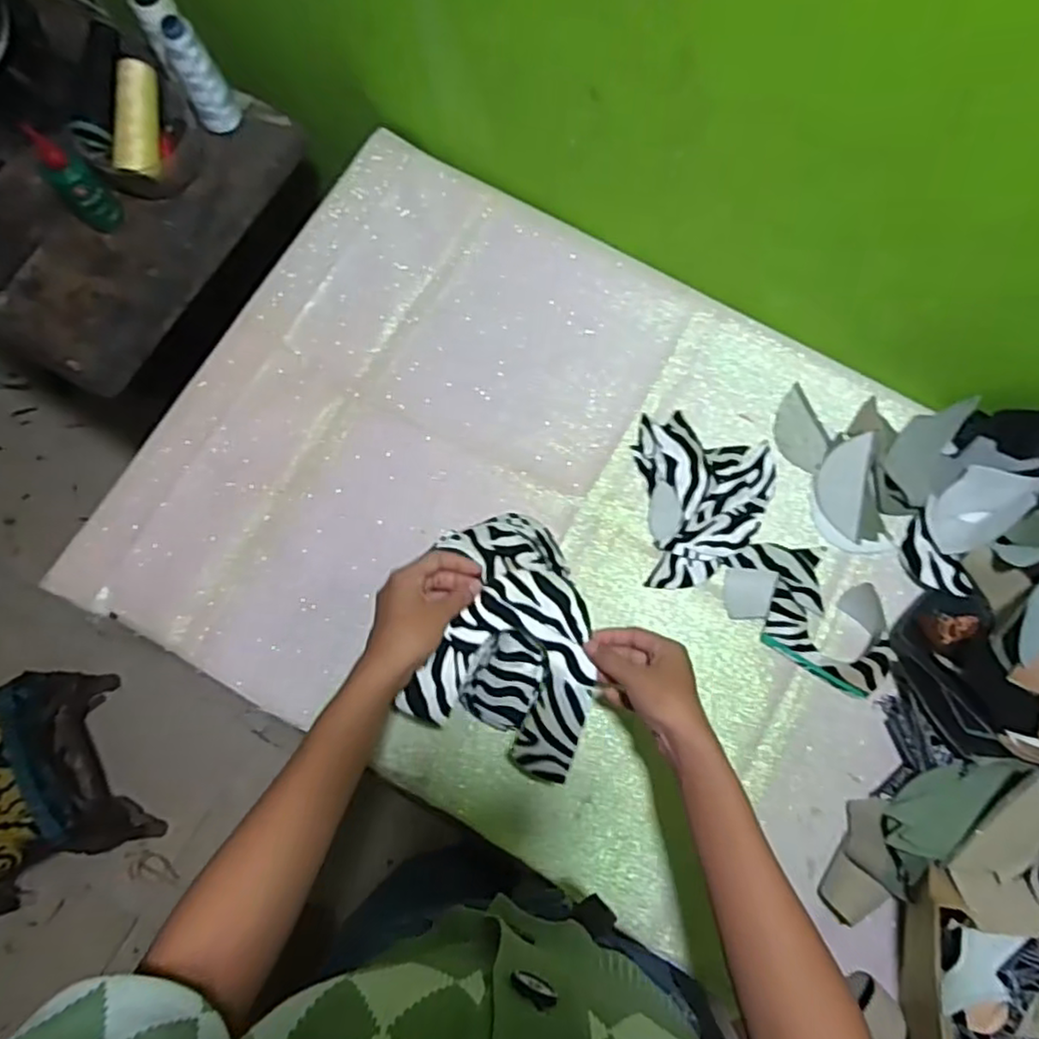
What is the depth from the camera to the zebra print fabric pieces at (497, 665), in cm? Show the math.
Edge pixels: (448, 532), (561, 783)
Actual size across the view ~ 24.6 cm
Size in the image = sqrt((561 - 448)**2 + (783 - 532)**2) = 275 px
Focal length ~ 680 px
Depth = focal length * actual size / size in the image = 680 * 24.6 / 275 = 60.8 cm
